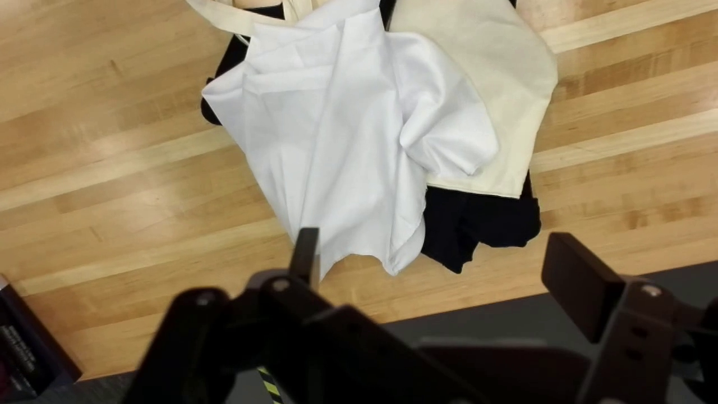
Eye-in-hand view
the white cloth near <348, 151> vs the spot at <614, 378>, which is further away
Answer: The white cloth near <348, 151> is more distant.
